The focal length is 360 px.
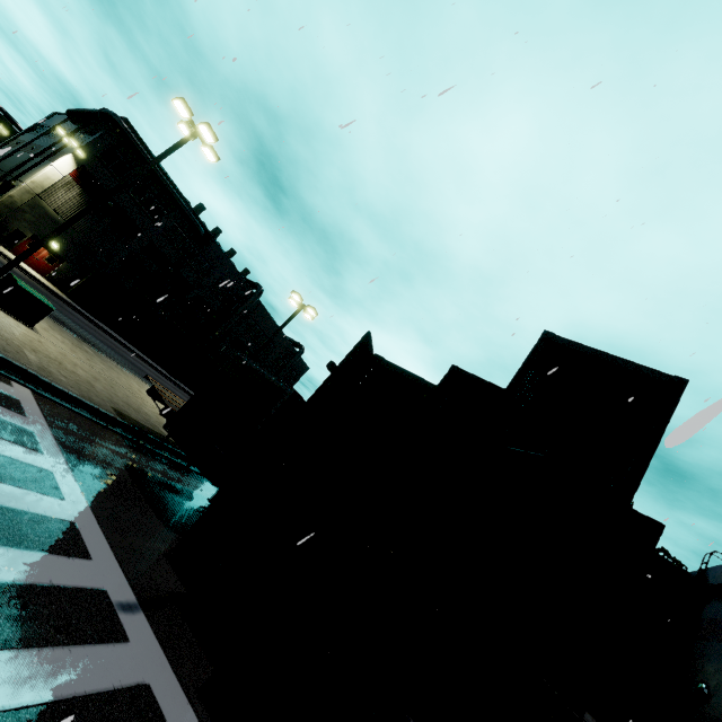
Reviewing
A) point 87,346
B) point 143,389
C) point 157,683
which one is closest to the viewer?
point 157,683

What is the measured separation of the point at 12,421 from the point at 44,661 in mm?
5345

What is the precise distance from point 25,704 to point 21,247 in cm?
3985

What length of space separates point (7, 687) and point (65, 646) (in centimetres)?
74

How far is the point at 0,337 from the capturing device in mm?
9648

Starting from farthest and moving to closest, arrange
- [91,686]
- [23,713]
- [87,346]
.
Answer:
[87,346]
[91,686]
[23,713]

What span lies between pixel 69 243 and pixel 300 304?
2552cm

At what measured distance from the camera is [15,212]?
29.4 metres

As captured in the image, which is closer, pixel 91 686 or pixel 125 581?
pixel 91 686

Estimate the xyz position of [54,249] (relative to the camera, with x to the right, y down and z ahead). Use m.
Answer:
(-27.26, -9.89, 32.12)

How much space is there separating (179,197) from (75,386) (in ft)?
107

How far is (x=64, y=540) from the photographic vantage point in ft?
16.7

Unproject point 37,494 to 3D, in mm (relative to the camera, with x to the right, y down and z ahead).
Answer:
(-4966, 2054, 5547)

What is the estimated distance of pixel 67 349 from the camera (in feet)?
47.3

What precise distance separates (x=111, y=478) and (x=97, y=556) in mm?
3106

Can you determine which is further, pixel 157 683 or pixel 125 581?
pixel 125 581

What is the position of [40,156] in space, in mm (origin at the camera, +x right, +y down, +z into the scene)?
(-30423, -19408, 34219)

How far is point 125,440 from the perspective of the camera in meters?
11.0

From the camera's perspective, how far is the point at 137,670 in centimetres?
411

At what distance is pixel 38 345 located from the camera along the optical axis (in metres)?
11.9

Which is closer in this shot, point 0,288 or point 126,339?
point 0,288

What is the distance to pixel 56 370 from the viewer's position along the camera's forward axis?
1093cm

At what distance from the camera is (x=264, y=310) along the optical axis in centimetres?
5181
